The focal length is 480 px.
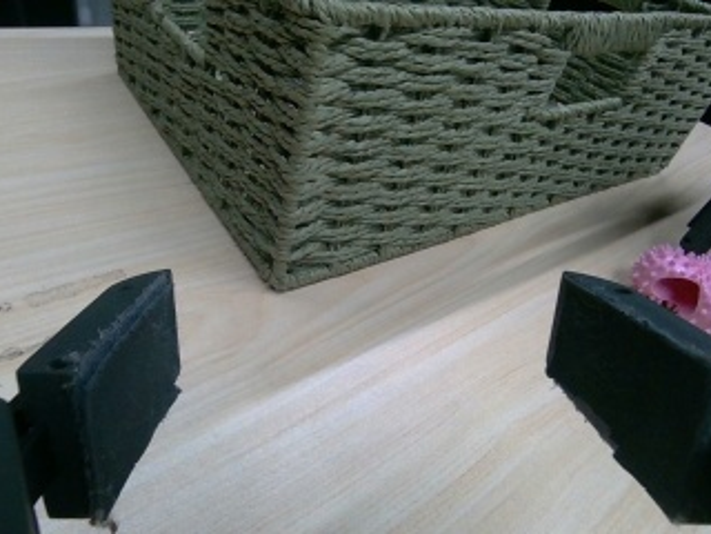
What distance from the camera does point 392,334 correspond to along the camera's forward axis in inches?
8.81

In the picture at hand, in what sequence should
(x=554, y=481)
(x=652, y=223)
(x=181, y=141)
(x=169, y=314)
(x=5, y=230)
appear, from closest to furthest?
(x=169, y=314)
(x=554, y=481)
(x=5, y=230)
(x=181, y=141)
(x=652, y=223)

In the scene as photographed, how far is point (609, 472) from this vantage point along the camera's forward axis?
0.20 metres

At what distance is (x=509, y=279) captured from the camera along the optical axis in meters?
0.27

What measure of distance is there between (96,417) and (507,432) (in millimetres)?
171

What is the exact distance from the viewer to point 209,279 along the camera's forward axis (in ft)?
0.73

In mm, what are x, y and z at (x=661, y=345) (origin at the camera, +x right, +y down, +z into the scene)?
(46, 12, 76)

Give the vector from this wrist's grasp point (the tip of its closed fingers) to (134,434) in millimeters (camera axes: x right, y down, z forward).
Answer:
(-39, 21, -36)

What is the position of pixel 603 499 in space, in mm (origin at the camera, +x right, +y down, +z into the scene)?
(92, 87, 186)

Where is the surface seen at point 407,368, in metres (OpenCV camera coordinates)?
(0.022, 0.044, 0.211)

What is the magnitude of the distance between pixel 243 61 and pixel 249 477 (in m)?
0.16

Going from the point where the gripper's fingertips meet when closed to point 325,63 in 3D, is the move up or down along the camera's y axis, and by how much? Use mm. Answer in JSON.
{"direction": "up", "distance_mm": 79}

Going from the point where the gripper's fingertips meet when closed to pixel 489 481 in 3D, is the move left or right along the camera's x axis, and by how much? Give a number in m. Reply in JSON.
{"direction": "right", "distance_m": 0.048}

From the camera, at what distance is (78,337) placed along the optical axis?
0.07 m

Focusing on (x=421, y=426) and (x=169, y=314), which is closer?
(x=169, y=314)

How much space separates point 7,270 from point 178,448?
0.382 feet

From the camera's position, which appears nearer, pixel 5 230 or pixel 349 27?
pixel 349 27

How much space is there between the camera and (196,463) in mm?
160

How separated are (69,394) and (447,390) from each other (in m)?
0.17

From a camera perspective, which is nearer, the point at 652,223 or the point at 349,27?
the point at 349,27

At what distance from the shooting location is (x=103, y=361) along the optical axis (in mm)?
67

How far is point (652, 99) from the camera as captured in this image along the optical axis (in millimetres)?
335

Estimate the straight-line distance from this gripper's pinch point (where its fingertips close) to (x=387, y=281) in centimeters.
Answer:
13.7

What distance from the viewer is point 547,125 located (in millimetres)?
277

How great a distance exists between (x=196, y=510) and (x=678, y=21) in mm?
352

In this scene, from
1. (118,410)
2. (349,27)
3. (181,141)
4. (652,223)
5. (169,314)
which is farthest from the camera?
(652,223)
